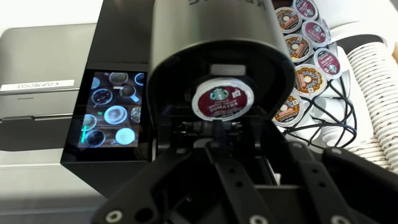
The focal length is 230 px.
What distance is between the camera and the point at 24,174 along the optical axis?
1.784ft

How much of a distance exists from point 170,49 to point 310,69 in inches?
9.66

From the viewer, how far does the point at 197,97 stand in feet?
0.578

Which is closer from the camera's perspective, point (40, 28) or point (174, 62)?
point (174, 62)

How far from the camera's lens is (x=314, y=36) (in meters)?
0.367

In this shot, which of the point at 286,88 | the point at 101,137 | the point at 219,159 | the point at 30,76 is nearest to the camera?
the point at 219,159

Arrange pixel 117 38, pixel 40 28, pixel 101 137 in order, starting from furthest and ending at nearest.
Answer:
pixel 40 28, pixel 117 38, pixel 101 137

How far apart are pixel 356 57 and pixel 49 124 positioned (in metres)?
0.648

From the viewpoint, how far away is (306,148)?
12.6 cm

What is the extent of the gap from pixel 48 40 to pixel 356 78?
655 millimetres

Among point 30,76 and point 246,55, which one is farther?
point 30,76

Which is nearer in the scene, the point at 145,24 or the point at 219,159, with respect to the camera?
the point at 219,159

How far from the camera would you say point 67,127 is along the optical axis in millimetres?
379

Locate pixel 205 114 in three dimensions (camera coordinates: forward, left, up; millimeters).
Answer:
(193, -4, -1)

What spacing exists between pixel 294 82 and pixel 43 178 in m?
0.598

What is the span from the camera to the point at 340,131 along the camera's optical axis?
1.281ft

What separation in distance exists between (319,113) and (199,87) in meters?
0.281

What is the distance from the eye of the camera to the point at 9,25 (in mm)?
453

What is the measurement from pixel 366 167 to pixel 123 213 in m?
0.108

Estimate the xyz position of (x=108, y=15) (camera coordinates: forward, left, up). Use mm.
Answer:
(316, 127, 135)

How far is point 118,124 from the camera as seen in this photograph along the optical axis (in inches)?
9.32

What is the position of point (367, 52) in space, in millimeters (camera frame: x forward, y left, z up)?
(523, -382, 139)

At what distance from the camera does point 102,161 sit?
0.217 metres
